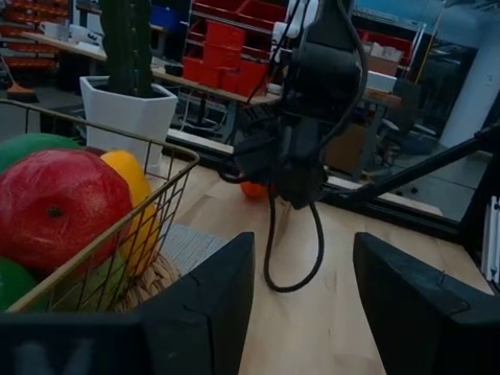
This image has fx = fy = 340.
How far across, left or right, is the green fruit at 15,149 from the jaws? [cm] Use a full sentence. Lining my fingers up with the green fruit at 15,149 takes a sideways move of 21.5 cm left.
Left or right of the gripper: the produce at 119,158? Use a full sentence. From the hand's current position, the produce at 119,158 is to the left.
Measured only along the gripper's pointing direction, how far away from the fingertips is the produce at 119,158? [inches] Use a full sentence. The approach-axis offset between the TCP and the produce at 119,158 is 7.6 in.
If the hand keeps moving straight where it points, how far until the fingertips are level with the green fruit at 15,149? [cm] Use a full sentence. To be level with the green fruit at 15,149, the gripper must still advance 15.8 cm.
